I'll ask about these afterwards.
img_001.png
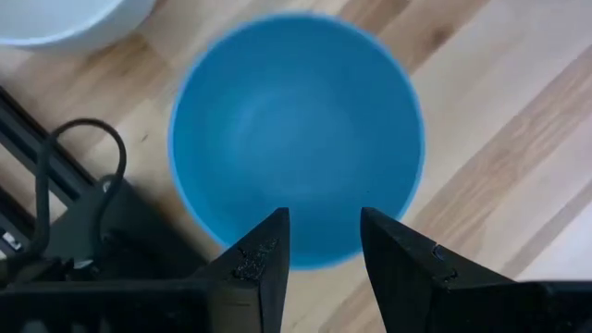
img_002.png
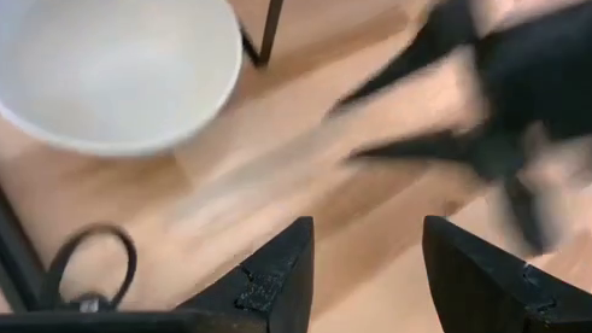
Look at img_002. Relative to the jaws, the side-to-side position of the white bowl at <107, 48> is 18.7 centimeters left.
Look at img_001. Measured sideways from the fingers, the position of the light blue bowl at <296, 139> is 1.2 centimeters left.
